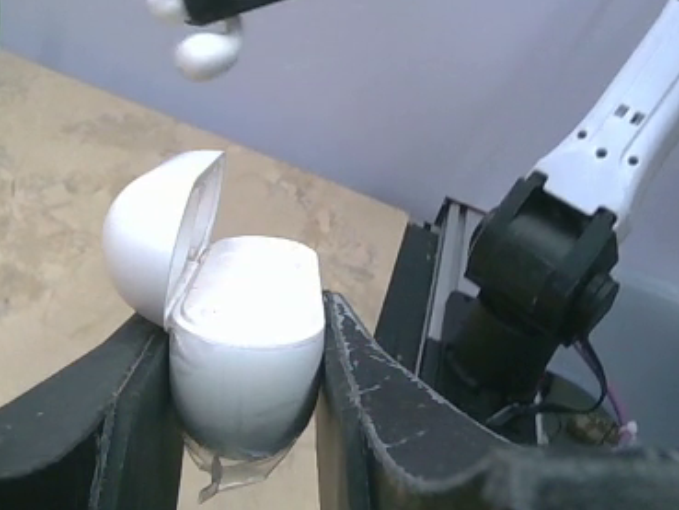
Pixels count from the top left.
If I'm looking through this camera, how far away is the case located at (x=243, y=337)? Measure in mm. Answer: 103 mm.
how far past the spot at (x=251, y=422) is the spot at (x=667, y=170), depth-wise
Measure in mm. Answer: 616 mm.
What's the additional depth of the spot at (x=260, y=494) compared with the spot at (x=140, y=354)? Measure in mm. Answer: 285 mm.
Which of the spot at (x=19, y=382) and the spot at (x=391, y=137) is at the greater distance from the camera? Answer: The spot at (x=391, y=137).
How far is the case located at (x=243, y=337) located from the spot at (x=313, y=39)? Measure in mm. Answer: 677 mm.
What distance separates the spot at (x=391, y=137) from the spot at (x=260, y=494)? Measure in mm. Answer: 464 mm.
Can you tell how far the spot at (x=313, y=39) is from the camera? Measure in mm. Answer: 737 mm.
